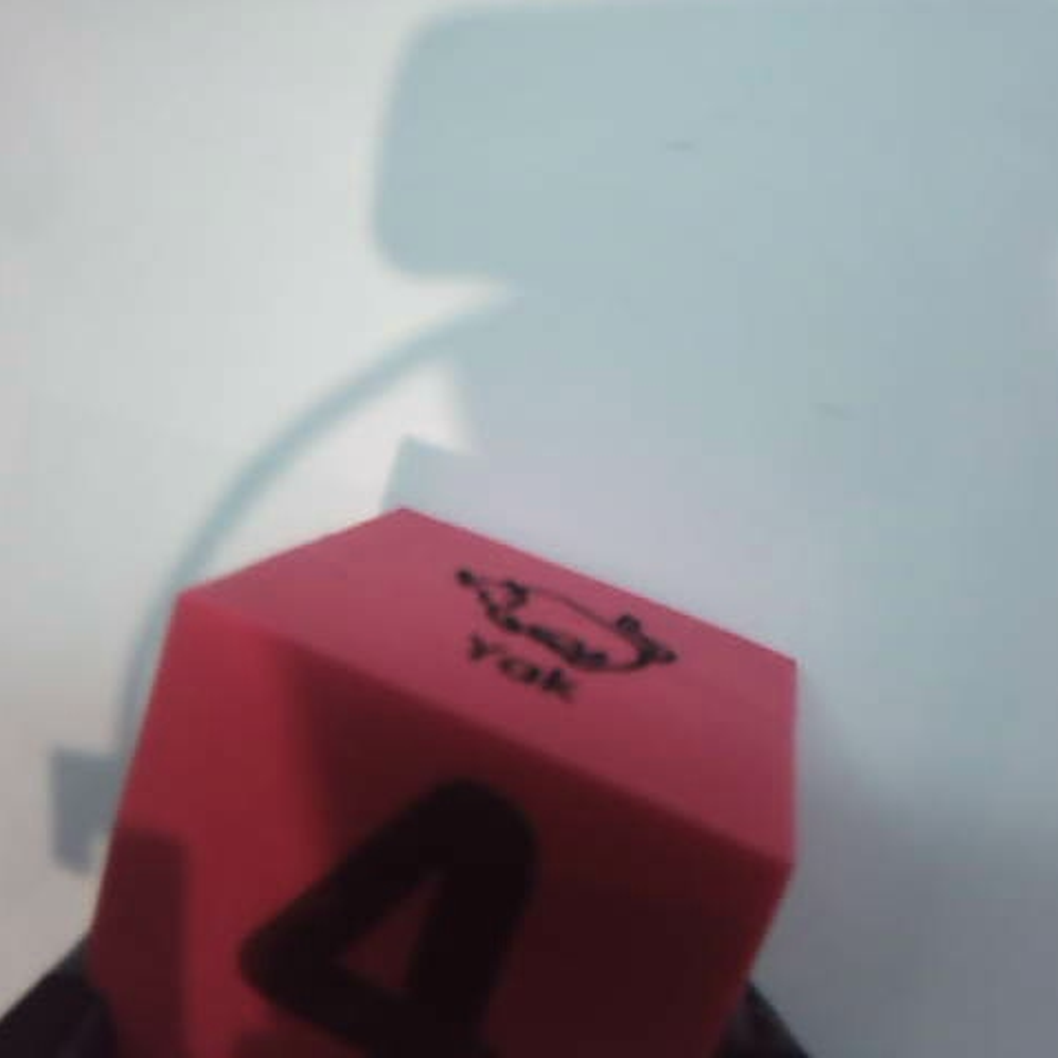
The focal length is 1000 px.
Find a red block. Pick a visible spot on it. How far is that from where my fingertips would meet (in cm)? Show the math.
Where the fingertips would meet: at (407, 915), depth ≈ 9.6 cm
Red block: at (457, 802), depth ≈ 7.1 cm
Ahead = object depth - fingertip depth = 7.1 - 9.6 = -2.5 cm
Right of the fingertips ≈ 0.6 cm
Down from the fingertips ≈ -1.8 cm
Distance = √(ahead² + right² + down²) = √((-2.5)² + 0.6² + (-1.8)²) = 3.1 cm
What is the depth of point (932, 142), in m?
0.106
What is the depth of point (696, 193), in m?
0.114
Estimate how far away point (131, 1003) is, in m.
0.081
